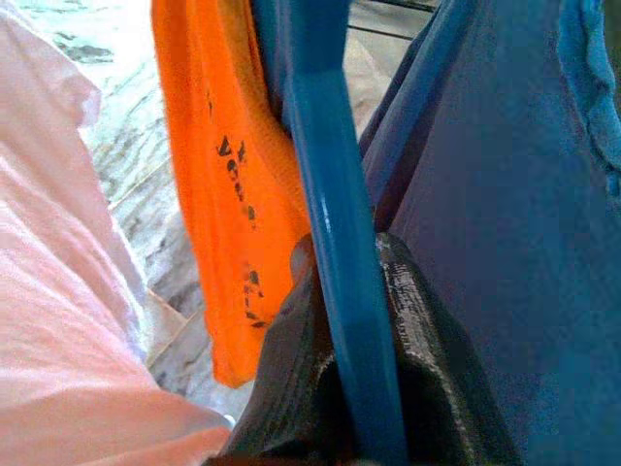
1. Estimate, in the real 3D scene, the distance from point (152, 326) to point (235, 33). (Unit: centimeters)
75.0 cm
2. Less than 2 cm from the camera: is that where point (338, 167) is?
no
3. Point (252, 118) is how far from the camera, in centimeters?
9.2 cm
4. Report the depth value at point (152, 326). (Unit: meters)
0.747 m
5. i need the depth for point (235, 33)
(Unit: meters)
0.093 m
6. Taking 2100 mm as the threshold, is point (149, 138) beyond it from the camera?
no
